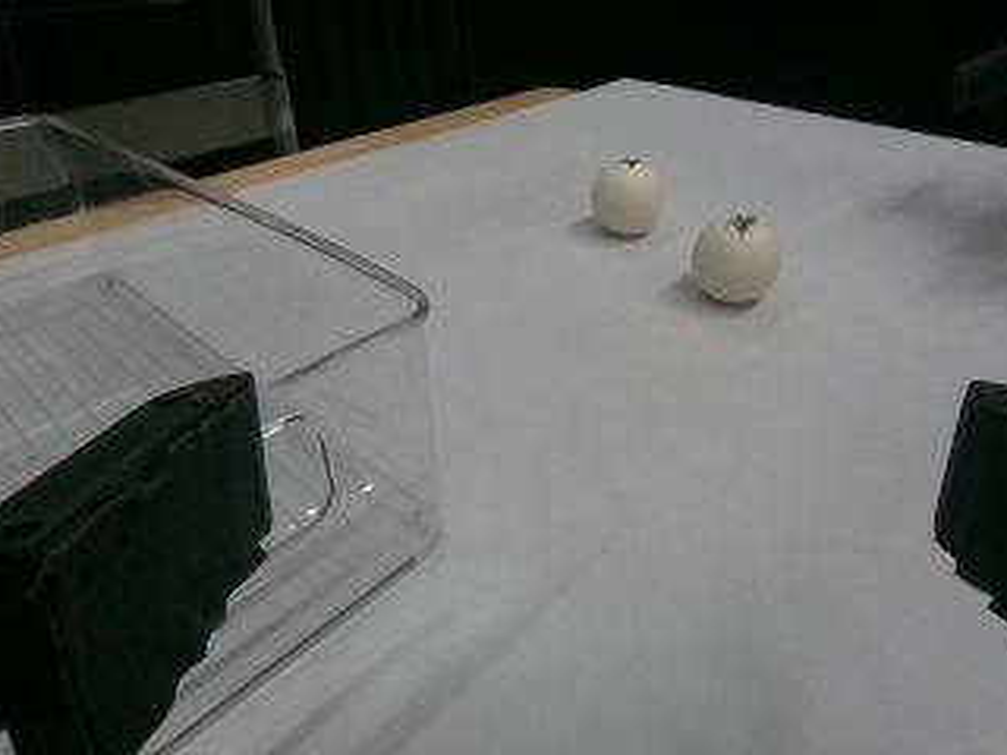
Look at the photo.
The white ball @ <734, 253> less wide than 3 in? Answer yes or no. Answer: yes
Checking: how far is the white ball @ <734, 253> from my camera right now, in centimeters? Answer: 29.6
